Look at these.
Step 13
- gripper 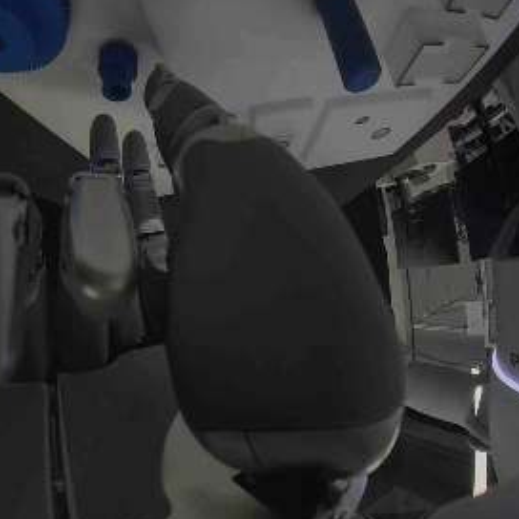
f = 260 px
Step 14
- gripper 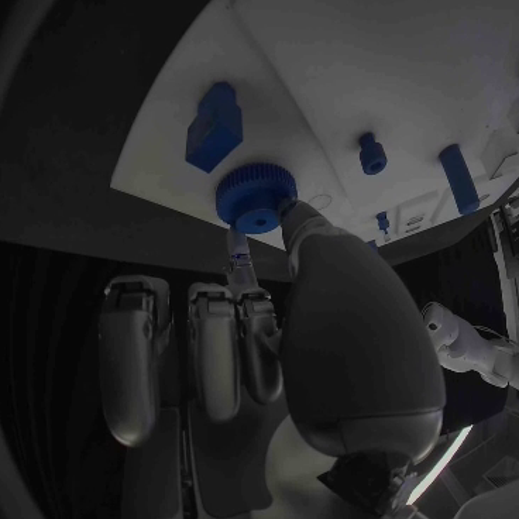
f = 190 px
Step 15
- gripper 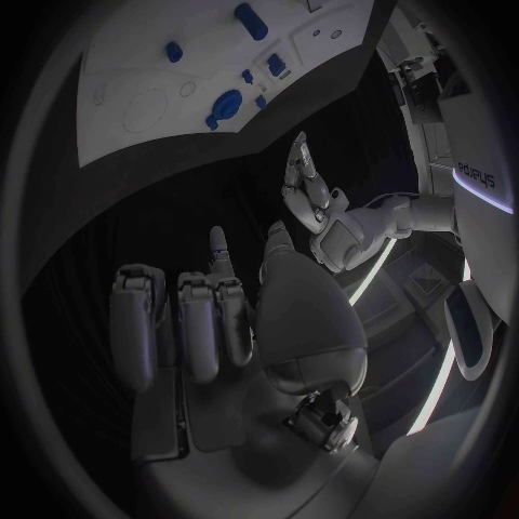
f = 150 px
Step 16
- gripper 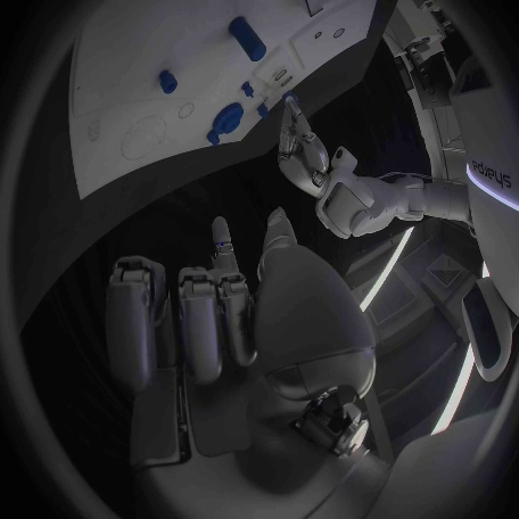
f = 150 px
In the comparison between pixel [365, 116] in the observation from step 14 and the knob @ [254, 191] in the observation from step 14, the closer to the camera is pixel [365, 116] in the observation from step 14.
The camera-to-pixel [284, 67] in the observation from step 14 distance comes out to 5.2 centimetres.
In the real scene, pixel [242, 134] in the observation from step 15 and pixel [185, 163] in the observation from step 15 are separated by 20.4 centimetres, point to point.
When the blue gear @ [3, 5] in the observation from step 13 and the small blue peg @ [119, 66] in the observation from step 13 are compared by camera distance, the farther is the small blue peg.
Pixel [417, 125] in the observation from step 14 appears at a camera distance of 6.8 centimetres.
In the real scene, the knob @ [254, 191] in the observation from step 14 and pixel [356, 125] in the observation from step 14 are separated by 6.8 centimetres, point to point.
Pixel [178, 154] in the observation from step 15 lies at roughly 27.4 centimetres from the camera.
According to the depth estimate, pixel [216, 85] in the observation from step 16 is 14.1 centimetres from the camera.
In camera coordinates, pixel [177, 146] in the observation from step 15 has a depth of 24.5 centimetres.
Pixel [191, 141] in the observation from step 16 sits 22.7 centimetres from the camera.
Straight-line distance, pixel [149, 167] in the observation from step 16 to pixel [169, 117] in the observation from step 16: 9.3 centimetres.
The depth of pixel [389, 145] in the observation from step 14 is 8.5 centimetres.
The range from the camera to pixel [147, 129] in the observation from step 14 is 7.9 centimetres.
